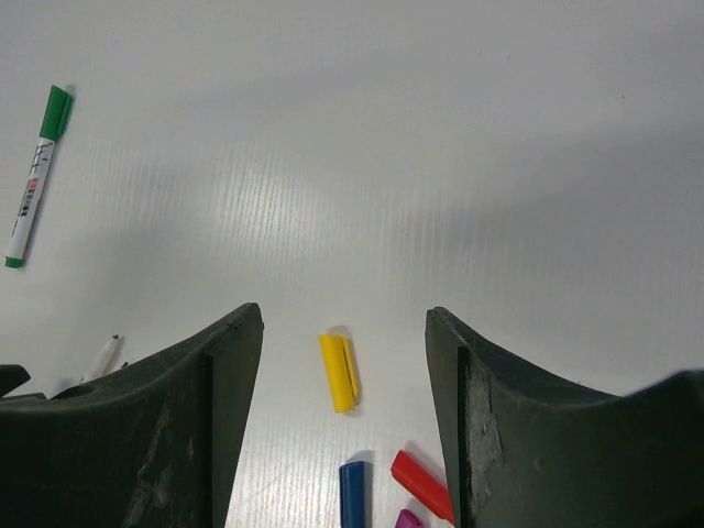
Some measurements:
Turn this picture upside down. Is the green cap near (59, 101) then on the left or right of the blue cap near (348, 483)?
right
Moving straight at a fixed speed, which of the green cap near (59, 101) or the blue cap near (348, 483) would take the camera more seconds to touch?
the green cap
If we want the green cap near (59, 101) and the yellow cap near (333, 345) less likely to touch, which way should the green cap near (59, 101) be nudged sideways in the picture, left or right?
left
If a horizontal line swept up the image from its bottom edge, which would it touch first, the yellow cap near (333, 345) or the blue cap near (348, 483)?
the blue cap
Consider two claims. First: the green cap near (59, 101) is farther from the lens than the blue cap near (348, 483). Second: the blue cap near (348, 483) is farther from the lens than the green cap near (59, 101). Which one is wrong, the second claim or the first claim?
the second claim
